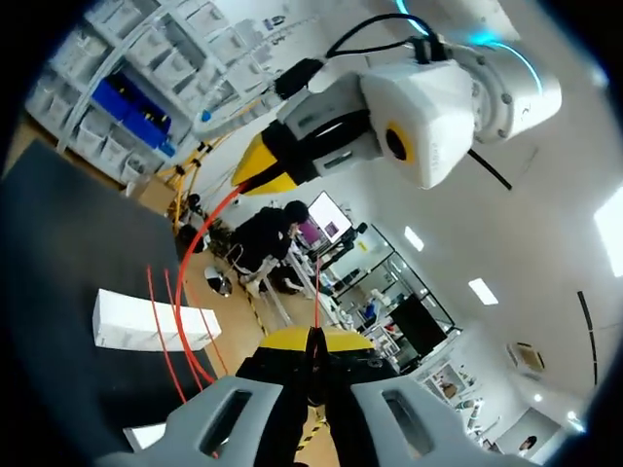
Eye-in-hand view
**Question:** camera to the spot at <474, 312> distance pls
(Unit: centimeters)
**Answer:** Approximately 327.0 centimeters

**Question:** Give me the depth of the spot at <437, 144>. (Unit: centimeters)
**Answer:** Approximately 9.0 centimeters

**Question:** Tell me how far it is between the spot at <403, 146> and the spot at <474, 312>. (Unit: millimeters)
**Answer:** Approximately 4926 millimeters

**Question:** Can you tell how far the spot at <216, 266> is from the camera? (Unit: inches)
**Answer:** Approximately 82.1 inches

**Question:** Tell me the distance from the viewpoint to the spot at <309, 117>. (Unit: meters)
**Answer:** Approximately 0.127 meters

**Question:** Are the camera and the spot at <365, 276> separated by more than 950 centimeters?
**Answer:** No

